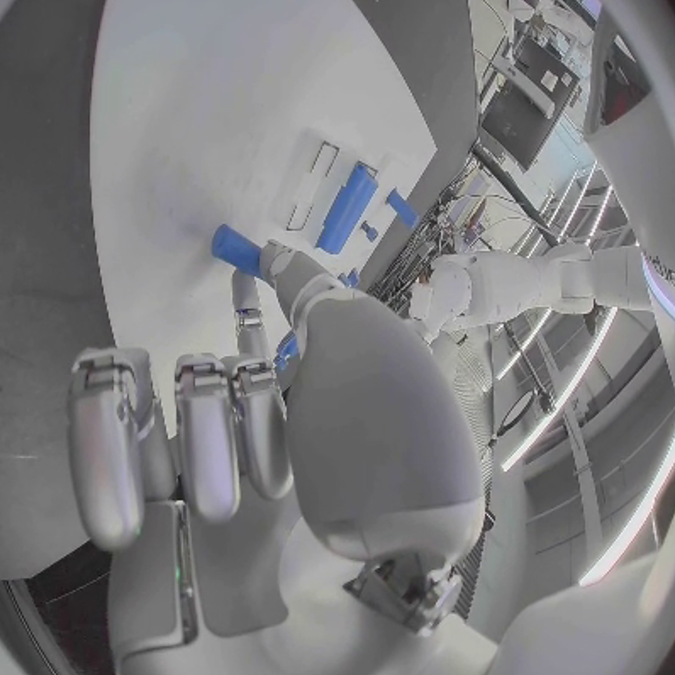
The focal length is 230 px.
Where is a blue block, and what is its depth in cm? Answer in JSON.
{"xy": [350, 202], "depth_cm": 16.2}
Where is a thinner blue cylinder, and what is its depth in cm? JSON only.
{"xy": [228, 245], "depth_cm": 12.1}
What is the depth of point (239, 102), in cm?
8.2
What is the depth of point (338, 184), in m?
0.17
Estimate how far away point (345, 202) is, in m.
0.16
